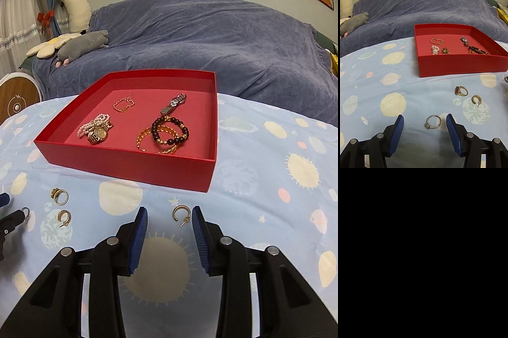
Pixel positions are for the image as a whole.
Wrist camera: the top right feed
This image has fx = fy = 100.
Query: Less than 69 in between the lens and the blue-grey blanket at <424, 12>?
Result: yes
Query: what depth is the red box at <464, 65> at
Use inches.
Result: 6.8 in
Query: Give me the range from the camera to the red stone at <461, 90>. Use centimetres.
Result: 16.2 cm
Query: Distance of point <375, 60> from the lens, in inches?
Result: 9.9 in
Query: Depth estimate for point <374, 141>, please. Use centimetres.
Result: 6.3 cm
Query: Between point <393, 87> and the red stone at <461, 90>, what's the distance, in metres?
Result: 0.124 m
